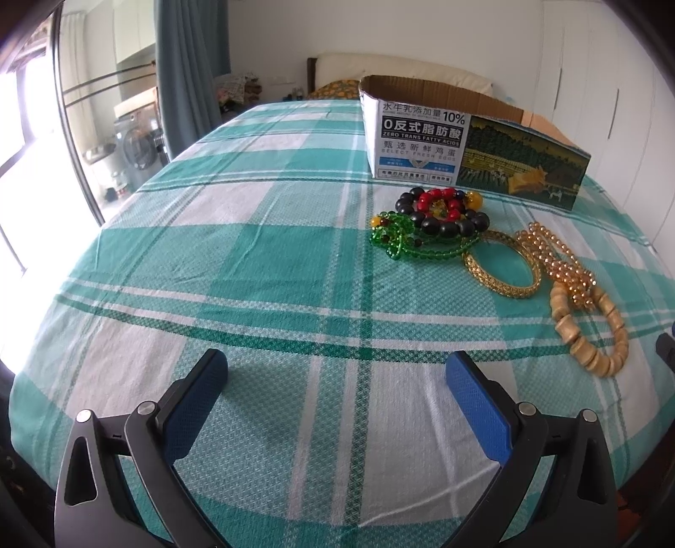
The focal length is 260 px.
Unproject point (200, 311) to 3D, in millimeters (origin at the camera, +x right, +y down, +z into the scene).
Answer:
(-76, 18, 132)

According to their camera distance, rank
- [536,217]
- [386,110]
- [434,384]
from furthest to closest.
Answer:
[536,217] > [386,110] > [434,384]

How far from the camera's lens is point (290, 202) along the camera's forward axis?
209 mm

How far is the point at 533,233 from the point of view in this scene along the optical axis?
0.597 feet

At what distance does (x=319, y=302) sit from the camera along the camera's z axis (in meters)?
0.138

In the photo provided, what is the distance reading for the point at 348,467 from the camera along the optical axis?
8.2cm

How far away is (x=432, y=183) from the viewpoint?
0.778 feet

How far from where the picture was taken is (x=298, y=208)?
20.2cm

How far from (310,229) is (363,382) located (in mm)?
114

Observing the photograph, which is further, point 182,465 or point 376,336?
point 376,336

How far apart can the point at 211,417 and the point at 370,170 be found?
0.255 meters

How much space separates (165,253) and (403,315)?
173mm

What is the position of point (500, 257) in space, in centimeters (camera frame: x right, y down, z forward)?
(12.3, -1.6, 16.4)

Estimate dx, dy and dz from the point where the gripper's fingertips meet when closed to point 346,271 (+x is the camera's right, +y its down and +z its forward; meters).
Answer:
(0.007, -0.039, 0.023)

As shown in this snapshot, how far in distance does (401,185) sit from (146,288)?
0.233 m

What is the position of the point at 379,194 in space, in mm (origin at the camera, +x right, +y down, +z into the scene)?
(39, -75, 220)

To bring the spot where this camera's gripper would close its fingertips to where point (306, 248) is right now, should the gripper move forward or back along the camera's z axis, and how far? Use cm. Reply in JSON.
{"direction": "forward", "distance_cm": 3.7}

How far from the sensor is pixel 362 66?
1691 mm

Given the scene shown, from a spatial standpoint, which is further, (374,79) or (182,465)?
(374,79)

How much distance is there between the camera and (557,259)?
0.160 m

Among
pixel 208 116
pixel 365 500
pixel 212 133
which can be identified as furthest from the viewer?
pixel 208 116

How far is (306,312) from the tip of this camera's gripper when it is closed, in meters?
0.023

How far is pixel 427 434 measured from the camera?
8.9 centimetres

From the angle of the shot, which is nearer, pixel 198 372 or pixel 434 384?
pixel 198 372

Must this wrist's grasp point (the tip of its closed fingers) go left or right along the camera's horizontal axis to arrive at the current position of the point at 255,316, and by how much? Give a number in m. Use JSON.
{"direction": "left", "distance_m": 0.041}

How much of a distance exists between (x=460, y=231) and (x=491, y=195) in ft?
0.416

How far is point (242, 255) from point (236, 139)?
0.308 m
